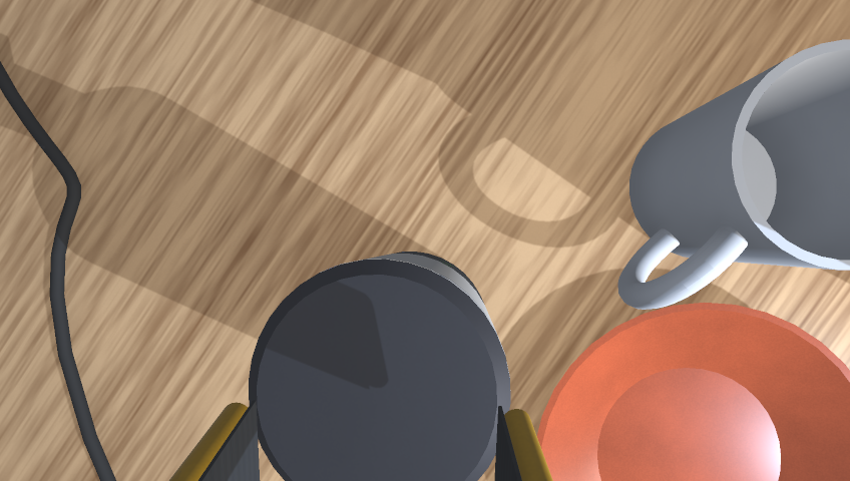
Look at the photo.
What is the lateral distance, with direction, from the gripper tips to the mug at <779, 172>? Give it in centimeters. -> right by 17.0 cm
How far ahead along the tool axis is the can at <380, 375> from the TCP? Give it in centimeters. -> ~2.8 cm
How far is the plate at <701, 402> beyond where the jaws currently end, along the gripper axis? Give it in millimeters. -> ~118 mm
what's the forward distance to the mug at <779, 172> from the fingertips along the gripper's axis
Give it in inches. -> ~5.2 in
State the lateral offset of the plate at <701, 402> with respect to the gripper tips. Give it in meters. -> right by 0.137 m
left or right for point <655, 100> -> right
